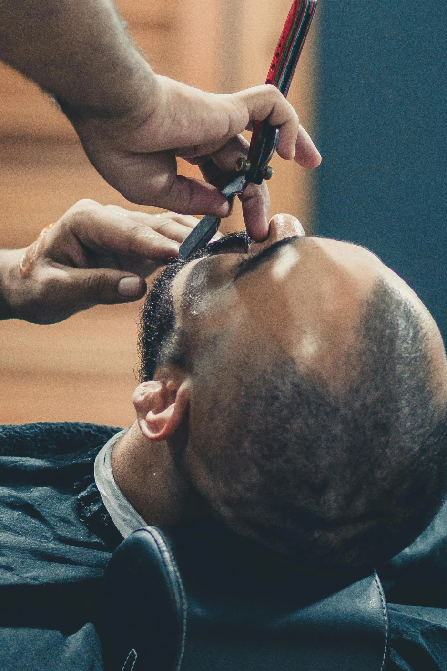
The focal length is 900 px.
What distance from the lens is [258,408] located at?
1.08 m

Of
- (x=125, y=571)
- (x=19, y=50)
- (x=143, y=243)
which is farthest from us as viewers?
(x=143, y=243)

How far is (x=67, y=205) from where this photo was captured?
2.69 metres

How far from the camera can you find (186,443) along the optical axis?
1.18 metres

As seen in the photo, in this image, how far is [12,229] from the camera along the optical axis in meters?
2.72

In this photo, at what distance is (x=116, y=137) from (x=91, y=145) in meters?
0.04

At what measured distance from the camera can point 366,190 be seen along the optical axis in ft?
9.87

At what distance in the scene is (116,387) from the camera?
9.04 ft

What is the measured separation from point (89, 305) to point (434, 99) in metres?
1.91

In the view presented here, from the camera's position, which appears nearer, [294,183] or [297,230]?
[297,230]

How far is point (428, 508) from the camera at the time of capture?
1.14 meters

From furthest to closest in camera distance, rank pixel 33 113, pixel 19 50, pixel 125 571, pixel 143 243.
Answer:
1. pixel 33 113
2. pixel 143 243
3. pixel 125 571
4. pixel 19 50

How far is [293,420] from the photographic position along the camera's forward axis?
106 cm

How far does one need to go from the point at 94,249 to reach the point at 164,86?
1.56 ft

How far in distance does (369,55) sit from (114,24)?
2.18 metres

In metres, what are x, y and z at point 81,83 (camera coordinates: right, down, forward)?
(-0.15, -0.27, 0.95)

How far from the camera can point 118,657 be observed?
44.0 inches

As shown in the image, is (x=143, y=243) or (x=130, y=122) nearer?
(x=130, y=122)

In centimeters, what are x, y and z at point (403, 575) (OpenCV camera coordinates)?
(28, 37, 146)

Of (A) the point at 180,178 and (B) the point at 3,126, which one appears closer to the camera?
(A) the point at 180,178

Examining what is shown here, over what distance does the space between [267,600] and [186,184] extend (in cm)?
53

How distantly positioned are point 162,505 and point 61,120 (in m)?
1.74

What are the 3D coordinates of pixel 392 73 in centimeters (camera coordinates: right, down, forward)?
(56, -87, 295)
